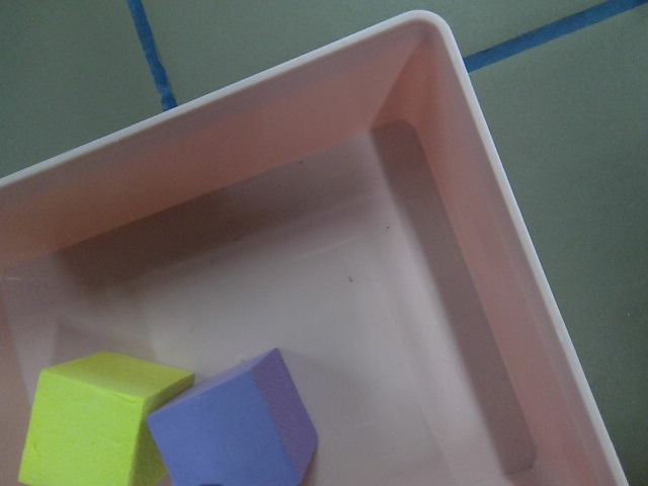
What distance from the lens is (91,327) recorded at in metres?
0.32

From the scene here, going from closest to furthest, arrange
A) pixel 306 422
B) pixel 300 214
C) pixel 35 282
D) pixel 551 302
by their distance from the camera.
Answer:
pixel 551 302 < pixel 306 422 < pixel 300 214 < pixel 35 282

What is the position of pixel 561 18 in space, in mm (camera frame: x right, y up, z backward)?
(147, 138, -290)

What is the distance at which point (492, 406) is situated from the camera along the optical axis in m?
0.28

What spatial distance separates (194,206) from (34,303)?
0.13 metres

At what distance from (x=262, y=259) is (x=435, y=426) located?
147mm

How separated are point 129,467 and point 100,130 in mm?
220

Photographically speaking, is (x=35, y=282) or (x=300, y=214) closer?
(x=300, y=214)

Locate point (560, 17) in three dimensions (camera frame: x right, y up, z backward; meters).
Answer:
(0.146, 0.139, -0.290)

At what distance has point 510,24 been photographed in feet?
0.96

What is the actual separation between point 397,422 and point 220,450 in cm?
10.8

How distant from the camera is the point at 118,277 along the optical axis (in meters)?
0.32

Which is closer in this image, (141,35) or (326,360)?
(326,360)

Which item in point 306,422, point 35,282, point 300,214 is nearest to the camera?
point 306,422

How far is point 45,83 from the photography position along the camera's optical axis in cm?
33.7

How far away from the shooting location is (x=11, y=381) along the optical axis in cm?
31.2

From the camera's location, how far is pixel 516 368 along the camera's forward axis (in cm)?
26.4

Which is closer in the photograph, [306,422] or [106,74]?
[306,422]

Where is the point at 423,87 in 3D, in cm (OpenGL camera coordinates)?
(5.1, 8.0, -24.4)

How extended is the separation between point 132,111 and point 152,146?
0.386 ft

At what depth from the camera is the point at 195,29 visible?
0.32 meters

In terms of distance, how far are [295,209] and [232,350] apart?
0.10m

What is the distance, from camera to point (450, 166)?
9.97 inches
